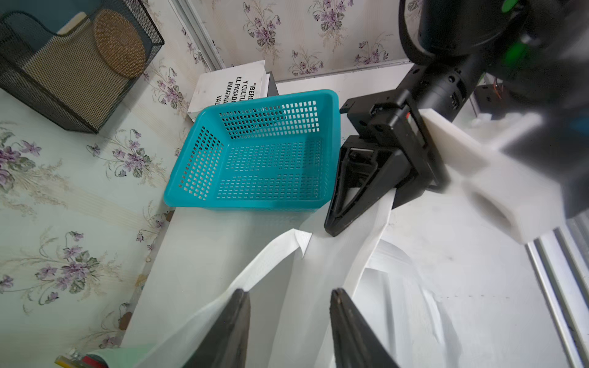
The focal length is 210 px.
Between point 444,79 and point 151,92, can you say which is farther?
point 151,92

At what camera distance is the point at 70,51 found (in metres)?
0.309

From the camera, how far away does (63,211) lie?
0.374 meters

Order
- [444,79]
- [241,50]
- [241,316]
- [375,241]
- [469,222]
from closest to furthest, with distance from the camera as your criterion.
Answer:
[241,316] < [375,241] < [444,79] < [469,222] < [241,50]

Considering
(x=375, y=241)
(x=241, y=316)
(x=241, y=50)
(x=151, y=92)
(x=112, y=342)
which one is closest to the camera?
(x=241, y=316)

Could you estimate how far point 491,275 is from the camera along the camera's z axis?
319 millimetres

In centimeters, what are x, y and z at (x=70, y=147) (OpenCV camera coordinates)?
(-41.1, -5.9, 38.4)

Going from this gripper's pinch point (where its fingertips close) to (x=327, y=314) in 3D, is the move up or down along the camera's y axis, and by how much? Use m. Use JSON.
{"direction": "down", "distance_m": 0.030}

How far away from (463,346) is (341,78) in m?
0.609

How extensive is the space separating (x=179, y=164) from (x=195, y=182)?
5.2 cm

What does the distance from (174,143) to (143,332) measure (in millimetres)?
432

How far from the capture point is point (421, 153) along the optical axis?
15.5cm

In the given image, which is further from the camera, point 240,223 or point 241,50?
point 241,50

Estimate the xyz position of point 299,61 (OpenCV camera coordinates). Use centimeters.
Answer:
(3.0, -39.4, 72.2)

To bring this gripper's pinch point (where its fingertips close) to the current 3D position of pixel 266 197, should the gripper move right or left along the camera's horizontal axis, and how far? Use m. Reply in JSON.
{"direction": "left", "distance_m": 0.056}

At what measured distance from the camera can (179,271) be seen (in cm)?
45.0

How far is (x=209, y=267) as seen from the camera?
1.431ft

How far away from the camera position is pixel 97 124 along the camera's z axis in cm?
34.3

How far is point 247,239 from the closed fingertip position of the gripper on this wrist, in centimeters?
36.9

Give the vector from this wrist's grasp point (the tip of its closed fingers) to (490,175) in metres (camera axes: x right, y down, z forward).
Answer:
(0.102, -0.053, 0.010)

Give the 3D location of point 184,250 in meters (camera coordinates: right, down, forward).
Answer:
(-0.242, 0.147, 0.471)

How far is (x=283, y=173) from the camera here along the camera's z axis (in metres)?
0.503

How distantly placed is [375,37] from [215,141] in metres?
0.565

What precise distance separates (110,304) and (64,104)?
1.236 feet

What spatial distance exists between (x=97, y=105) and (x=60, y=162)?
0.424 feet

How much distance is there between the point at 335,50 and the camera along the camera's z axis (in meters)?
0.676

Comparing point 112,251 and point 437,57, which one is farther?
point 112,251
